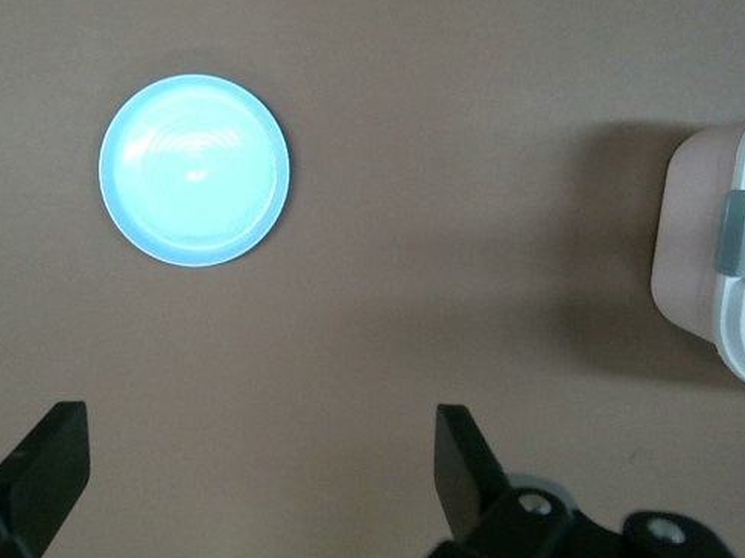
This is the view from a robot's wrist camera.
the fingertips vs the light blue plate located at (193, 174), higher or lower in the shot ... lower
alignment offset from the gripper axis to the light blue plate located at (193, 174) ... left: 9.3cm, up: 6.5cm
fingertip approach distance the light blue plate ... 42.4cm
